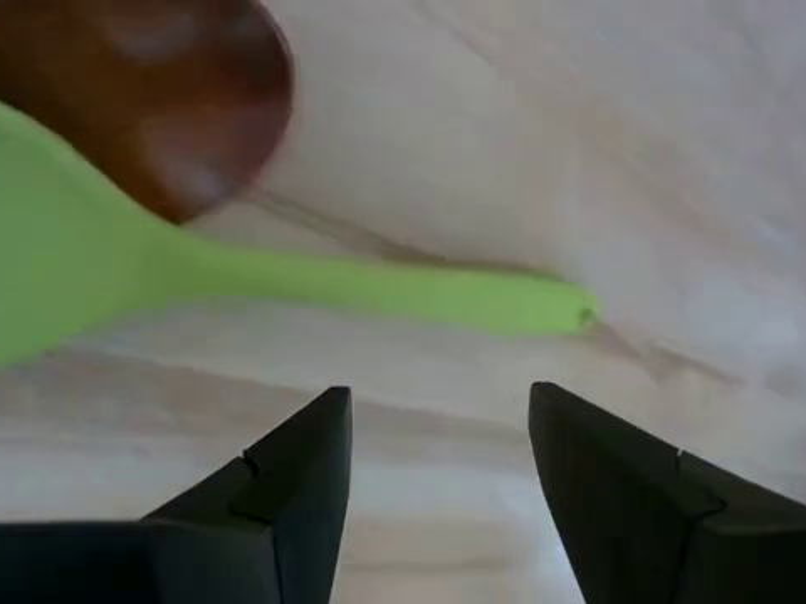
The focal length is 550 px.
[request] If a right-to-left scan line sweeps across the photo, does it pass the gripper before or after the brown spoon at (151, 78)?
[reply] Before.
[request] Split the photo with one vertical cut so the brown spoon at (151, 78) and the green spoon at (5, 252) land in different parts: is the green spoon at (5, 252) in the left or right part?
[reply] Left.
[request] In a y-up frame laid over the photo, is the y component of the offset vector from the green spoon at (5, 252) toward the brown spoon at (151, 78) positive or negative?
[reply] Positive.
